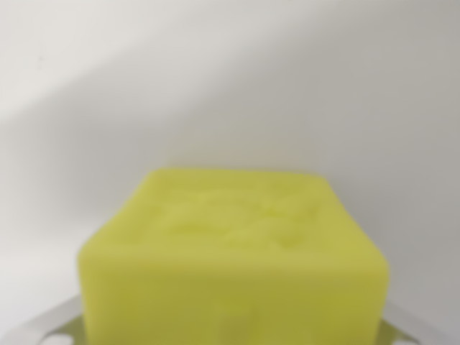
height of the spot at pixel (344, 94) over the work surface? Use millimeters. 0 mm
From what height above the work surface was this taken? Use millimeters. 105 mm
